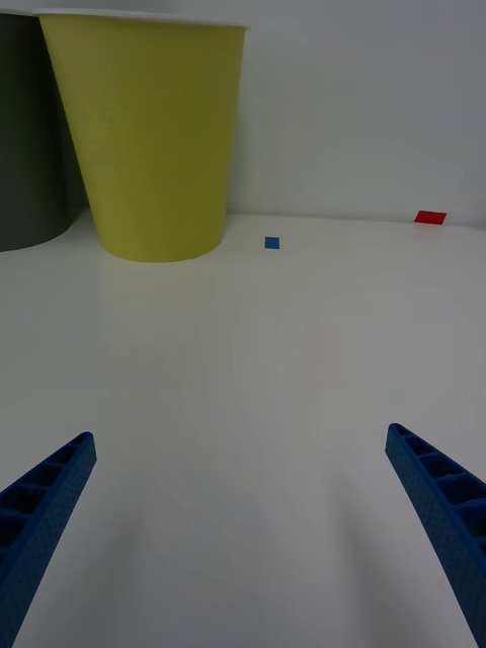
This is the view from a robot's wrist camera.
Given the spot at (285,593) and the bench @ (263,354), return the one farther from the camera.
The bench @ (263,354)
Which one's nearer, the spot at (153,610) or the spot at (367,291)?
The spot at (153,610)
distance camera the spot at (294,0)
[centimeters]
~44.6cm
Out of the spot at (252,444) and the spot at (297,525), which one is the farther away?
The spot at (252,444)
If I'm looking through this camera, how far away is the spot at (118,246), in centimeters?
~44.9cm
Estimate the true distance between the bench @ (263,354) and the spot at (297,525). [centimeters]
~14.4cm
